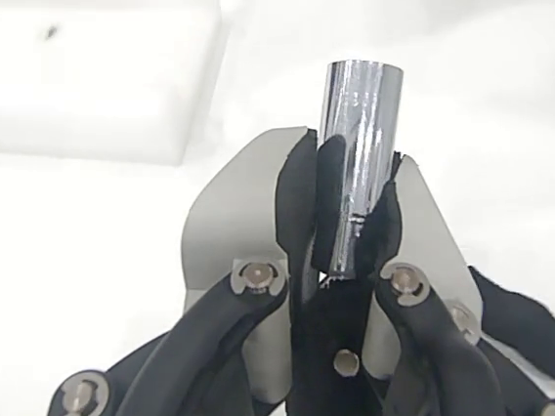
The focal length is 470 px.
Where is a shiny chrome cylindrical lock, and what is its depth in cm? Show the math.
Location: (362, 92)
Edges: (340, 278), (366, 60)
Apparent size = √((366 - 340)² + (278 - 60)²) = 220 px
True size ≈ 5.3 cm
Depth = focal length × true size / apparent size = 470 × 5.3 / 220 = 11.3 cm
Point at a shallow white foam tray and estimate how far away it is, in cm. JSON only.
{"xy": [80, 56], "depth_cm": 35.1}
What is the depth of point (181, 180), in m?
0.301
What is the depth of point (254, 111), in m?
0.336
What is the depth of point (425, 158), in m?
0.311
